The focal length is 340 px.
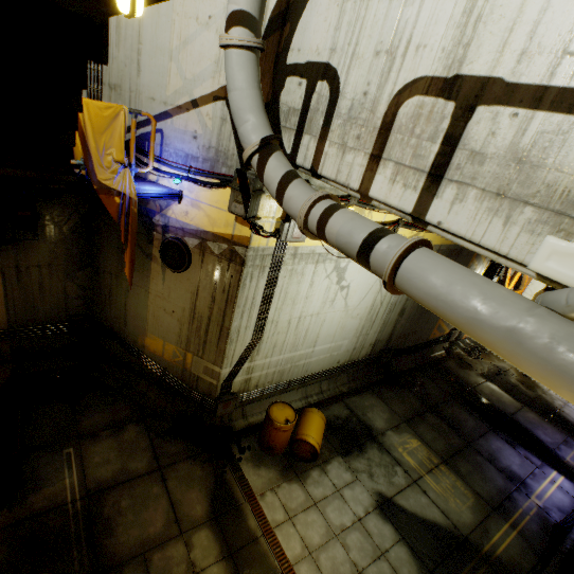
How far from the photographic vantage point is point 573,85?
2.65 metres

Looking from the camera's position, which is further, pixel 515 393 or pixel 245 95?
pixel 515 393

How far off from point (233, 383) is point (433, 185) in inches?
278

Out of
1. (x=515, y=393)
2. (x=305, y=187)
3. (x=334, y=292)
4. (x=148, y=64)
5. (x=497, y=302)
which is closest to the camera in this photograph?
(x=497, y=302)

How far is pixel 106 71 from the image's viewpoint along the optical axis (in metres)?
6.56

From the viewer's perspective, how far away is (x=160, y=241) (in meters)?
7.62

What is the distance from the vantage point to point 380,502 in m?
8.71

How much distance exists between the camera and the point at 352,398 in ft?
38.4

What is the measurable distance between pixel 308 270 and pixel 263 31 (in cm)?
482

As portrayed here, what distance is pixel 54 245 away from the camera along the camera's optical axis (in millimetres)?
7939

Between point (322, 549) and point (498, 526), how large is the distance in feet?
16.1

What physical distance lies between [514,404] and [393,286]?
13.8m

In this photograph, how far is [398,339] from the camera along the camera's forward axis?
517 inches

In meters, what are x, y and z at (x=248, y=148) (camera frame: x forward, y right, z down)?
(4.77, -0.56, -1.98)

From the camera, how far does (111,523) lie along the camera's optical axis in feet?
22.1

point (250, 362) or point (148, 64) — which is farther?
point (250, 362)

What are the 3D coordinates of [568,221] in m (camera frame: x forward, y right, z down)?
(2.76, 2.21, -0.52)

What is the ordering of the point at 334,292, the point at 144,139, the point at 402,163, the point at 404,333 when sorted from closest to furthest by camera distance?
the point at 402,163 → the point at 144,139 → the point at 334,292 → the point at 404,333

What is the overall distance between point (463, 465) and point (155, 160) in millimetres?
11807

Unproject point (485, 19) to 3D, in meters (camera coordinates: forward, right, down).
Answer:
(3.07, 1.78, -2.42)

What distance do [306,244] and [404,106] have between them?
422cm

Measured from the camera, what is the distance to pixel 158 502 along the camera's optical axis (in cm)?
730

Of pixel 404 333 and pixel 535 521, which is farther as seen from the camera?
pixel 404 333
